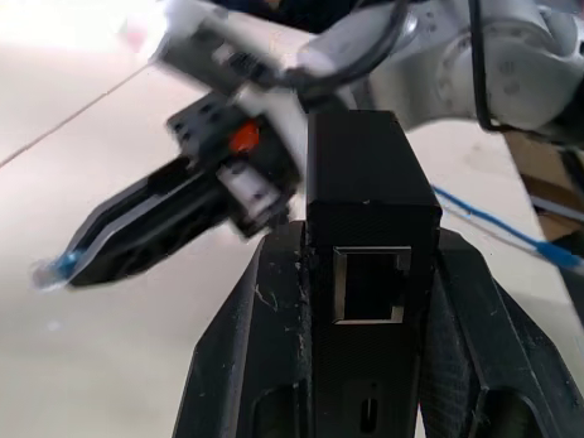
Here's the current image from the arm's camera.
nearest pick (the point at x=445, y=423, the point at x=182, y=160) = The point at x=445, y=423
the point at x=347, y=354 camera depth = 3.2 in
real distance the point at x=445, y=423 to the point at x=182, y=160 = 6.5 in
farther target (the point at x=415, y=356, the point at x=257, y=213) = The point at x=257, y=213
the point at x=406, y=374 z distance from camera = 3.3 in
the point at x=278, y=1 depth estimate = 28.9 in
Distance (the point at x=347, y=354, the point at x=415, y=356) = 0.4 in
